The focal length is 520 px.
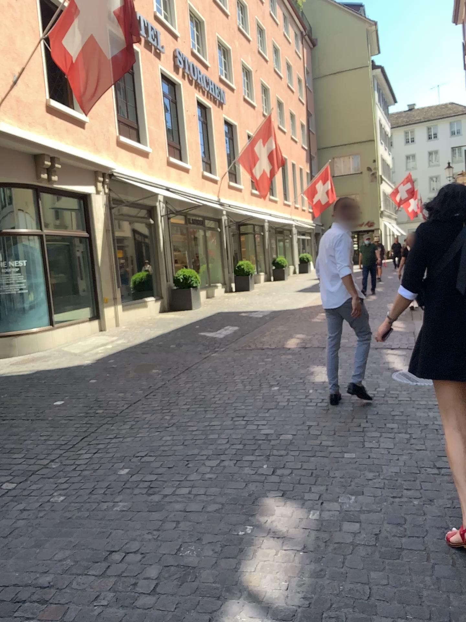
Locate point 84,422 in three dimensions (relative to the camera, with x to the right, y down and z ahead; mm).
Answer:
(-1339, 1019, 4672)

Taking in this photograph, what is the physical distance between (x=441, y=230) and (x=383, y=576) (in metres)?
1.54

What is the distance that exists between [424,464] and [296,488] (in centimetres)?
85

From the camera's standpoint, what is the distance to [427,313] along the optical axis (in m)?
2.42

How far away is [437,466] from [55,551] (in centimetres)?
220

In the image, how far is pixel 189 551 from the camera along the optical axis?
2.40m

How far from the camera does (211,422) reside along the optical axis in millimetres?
4289

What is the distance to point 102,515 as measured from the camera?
2.86 m

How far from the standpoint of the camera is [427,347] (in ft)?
7.90

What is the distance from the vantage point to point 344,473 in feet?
10.2

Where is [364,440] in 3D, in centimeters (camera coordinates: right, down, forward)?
(91, 92, 365)

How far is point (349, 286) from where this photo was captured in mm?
4367

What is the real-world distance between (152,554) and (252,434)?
1.61 meters

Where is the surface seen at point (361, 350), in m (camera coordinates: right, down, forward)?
(1.08, 0.34, 4.38)

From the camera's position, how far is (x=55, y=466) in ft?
12.1

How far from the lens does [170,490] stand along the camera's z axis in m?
3.07

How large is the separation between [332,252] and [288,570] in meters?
2.66
